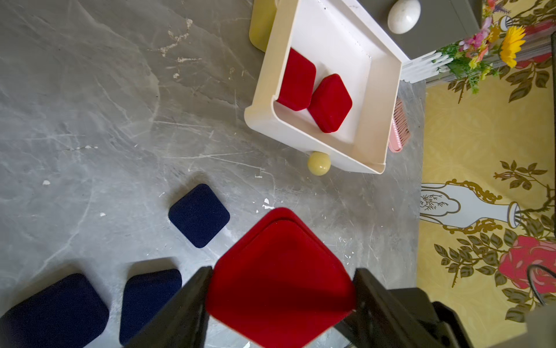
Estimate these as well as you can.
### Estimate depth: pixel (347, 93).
26.6 cm

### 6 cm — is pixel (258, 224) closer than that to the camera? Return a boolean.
false

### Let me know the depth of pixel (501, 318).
52.8 cm

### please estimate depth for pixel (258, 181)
30.2 cm

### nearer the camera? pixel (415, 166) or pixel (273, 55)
pixel (273, 55)

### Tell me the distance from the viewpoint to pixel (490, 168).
57.4 cm

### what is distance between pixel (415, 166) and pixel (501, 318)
43.2 cm

